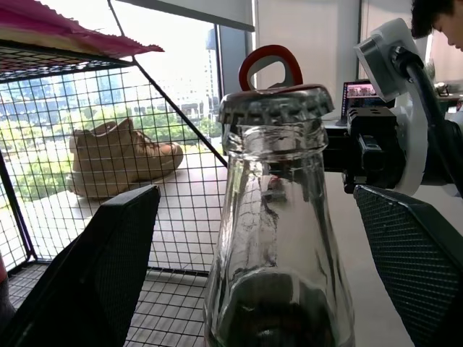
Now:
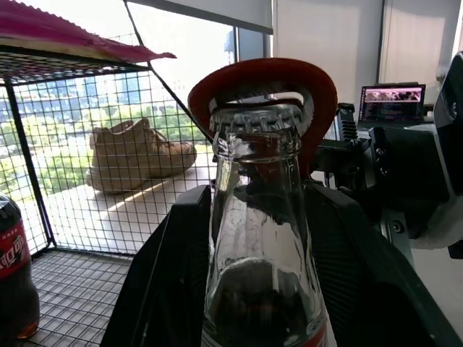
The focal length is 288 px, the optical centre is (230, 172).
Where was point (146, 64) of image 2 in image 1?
[130, 59]
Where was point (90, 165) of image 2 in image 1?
[72, 170]
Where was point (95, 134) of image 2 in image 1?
[76, 137]
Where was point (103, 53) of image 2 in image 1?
[83, 45]
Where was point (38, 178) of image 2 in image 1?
[14, 186]
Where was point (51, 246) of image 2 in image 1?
[31, 259]
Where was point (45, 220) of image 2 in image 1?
[24, 232]
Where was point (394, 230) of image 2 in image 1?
hidden
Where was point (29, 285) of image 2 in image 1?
[6, 306]
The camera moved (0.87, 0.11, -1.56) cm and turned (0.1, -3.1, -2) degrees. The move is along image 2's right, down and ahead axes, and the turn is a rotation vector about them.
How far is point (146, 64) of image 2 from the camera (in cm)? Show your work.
Same point in image 1: (130, 59)
Lens distortion: small
Without the rotation = (130, 59) rotated by (-0.1, 3.1, 2) degrees = (151, 58)
Disparity in y = 58 − 64 = -6 px, too small to triangulate
Depth by eye ≈ 24.3 cm
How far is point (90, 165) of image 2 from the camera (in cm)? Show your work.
Same point in image 1: (72, 170)
Lens distortion: small
Without the rotation = (72, 170) rotated by (-0.1, 3.1, 2) degrees = (92, 165)
Disparity in x = 92 − 90 = 2 px, too small to triangulate
Depth by eye ≈ 51.3 cm
